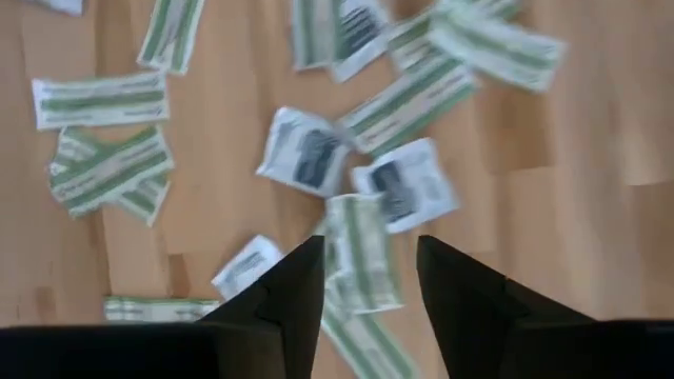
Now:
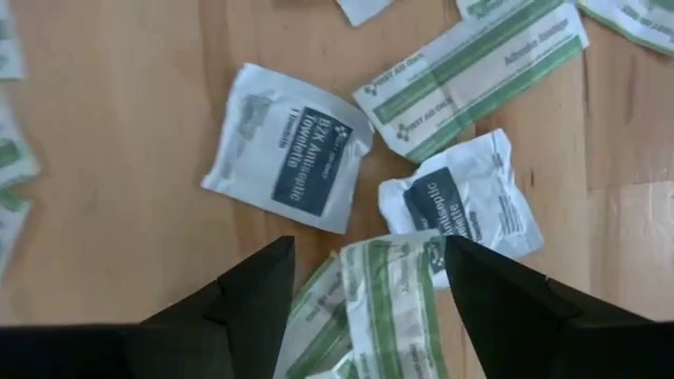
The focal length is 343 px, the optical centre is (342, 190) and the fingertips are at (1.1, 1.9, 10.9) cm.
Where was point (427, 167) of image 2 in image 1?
[382, 160]
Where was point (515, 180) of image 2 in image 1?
[437, 167]
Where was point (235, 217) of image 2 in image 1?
[273, 191]
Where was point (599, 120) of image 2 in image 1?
[488, 130]
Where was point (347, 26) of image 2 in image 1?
[335, 83]
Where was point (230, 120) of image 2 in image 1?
[271, 137]
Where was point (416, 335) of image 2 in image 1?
[378, 260]
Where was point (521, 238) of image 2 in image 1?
[443, 203]
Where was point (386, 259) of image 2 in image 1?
[357, 210]
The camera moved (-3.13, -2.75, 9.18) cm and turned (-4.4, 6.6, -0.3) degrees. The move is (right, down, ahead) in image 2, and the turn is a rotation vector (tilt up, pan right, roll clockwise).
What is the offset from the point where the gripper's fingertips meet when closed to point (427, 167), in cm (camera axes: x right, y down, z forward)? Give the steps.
Same point in image 1: (382, 160)
Lens distortion: small
Without the rotation = (382, 160) rotated by (4.4, -6.6, 0.3) degrees = (343, 134)
Parallax in x = 343 - 427 = -84 px
Pixels from centre = 343 - 342 = 1 px
Depth = (focal length * move right - pixels from centre * move ahead) / parallax = (343 * (-3.13) - 1 * 9.18) / (-84) = (-1073.59 - 9.18) / (-84) = -1082.77 / (-84) = 12.9 cm
Right of the camera = (x - centre x) * depth / focal length = (427 - 342) * 12.9 / 343 = 3.2 cm
Down from the camera = (y - centre y) * depth / focal length = (167 - 190) * 12.9 / 343 = -0.9 cm
Offset = (right, down, depth) - fingertips = (3.2, -0.9, 12.9) - (1.1, 1.9, 10.9) = (2.1, -2.8, 2.0) cm
Is that point where the fingertips would close? no
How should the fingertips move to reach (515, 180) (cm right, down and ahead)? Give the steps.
Same point in image 1: (437, 167)
Lens distortion: small
Without the rotation = (437, 167) rotated by (4.4, -6.6, 0.3) degrees = (396, 142)
Parallax in x = 396 - 515 = -119 px
Pixels from centre = 396 - 342 = 54 px
Depth = (focal length * move right - pixels from centre * move ahead) / parallax = (343 * (-3.13) - 54 * 9.18) / (-119) = (-1073.59 - 495.72) / (-119) = -1569.31 / (-119) = 13.2 cm
Right of the camera = (x - centre x) * depth / focal length = (515 - 342) * 13.2 / 343 = 6.7 cm
Down from the camera = (y - centre y) * depth / focal length = (180 - 190) * 13.2 / 343 = -0.4 cm
Offset = (right, down, depth) - fingertips = (6.7, -0.4, 13.2) - (1.1, 1.9, 10.9) = (5.6, -2.3, 2.3) cm
Is that point where the fingertips would close? no
